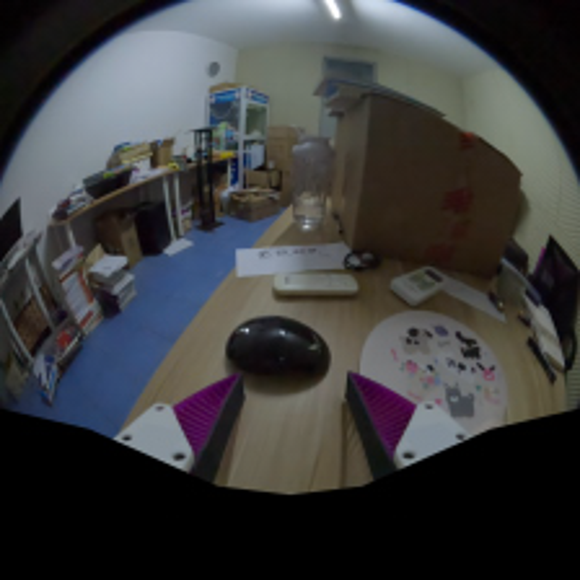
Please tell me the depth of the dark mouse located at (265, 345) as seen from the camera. The depth is 8.0 in.
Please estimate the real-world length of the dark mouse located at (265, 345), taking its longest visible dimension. 3.7 in end to end.
